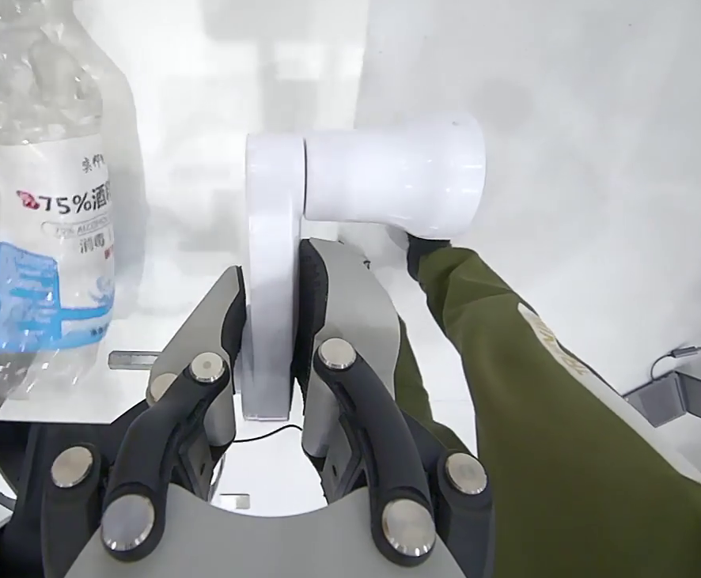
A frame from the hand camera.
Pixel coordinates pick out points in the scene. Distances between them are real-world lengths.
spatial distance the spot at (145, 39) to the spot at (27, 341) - 131 millimetres
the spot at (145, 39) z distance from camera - 130 millimetres
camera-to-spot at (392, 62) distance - 689 millimetres
